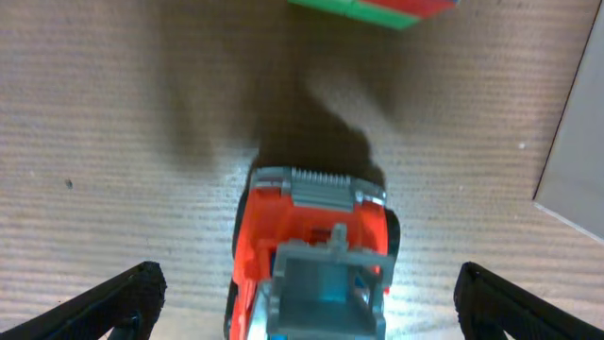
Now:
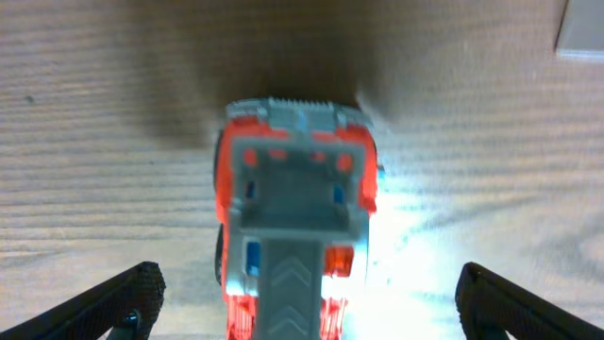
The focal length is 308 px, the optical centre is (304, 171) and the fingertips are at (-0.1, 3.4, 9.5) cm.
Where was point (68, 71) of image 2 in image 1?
[110, 165]
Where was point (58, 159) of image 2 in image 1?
[81, 236]
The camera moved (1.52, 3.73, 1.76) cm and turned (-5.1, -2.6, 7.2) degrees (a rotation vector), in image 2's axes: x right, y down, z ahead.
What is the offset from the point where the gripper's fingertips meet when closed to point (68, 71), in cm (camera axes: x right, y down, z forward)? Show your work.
In image 1: (110, 165)
Lens distortion: small
With the camera's turn undone = (110, 165) rotated by (5.1, 2.6, -7.2) degrees = (128, 161)
Parallax in y = 161 − 71 = 90 px
Pixels from centre = 161 − 171 = -10 px
Depth = (focal length × move down − pixels from centre × move ahead) / parallax = (308 × 3.73 − (-10) × 1.76) / 90 = (1148.84 − (-17.6)) / 90 = 1166.44 / 90 = 13.0 cm
Right of the camera ≈ -10.1 cm
Down from the camera ≈ -4.3 cm
Offset = (right, down, depth) − fingertips = (-10.1, -4.3, 13.0) − (-0.1, 3.4, 9.5) = (-10.0, -7.7, 3.5) cm
If I closed now, would that point be between the fingertips? no
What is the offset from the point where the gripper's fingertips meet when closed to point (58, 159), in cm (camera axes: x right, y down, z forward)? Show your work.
In image 1: (81, 236)
Lens distortion: small
With the camera's turn undone = (81, 236) rotated by (5.1, 2.6, -7.2) degrees = (113, 231)
Parallax in y = 231 − 159 = 72 px
Pixels from centre = 231 − 171 = 60 px
Depth = (focal length × move down − pixels from centre × move ahead) / parallax = (308 × 3.73 − 60 × 1.76) / 72 = (1148.84 − 105.6) / 72 = 1043.24 / 72 = 14.5 cm
Right of the camera ≈ -11.8 cm
Down from the camera ≈ -0.6 cm
Offset = (right, down, depth) − fingertips = (-11.8, -0.6, 14.5) − (-0.1, 3.4, 9.5) = (-11.7, -4.0, 5.0) cm
If I closed now, would that point be between the fingertips? no
